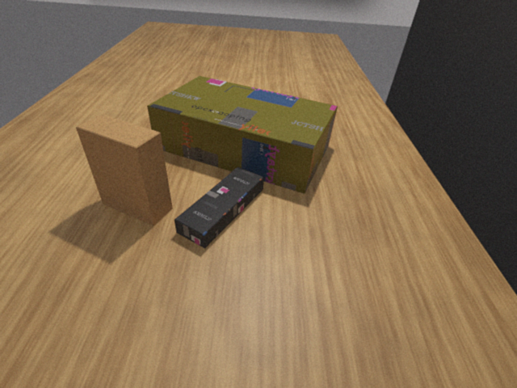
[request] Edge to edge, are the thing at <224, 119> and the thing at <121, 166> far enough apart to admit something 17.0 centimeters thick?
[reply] no
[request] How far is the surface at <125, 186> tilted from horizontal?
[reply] roughly 90 degrees
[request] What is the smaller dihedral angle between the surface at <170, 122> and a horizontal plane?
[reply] roughly 90 degrees
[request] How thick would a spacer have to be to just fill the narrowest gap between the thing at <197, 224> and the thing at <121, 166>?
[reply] roughly 2.5 centimeters
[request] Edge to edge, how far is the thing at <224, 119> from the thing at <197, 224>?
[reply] roughly 1.1 centimeters
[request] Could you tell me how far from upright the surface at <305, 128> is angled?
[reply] roughly 90 degrees
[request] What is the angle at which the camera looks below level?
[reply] roughly 40 degrees
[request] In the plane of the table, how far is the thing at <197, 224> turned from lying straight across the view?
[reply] roughly 59 degrees
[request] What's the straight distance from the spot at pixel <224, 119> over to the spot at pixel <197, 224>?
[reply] roughly 14.3 centimeters
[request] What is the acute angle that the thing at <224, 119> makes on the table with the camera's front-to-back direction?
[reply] roughly 70 degrees
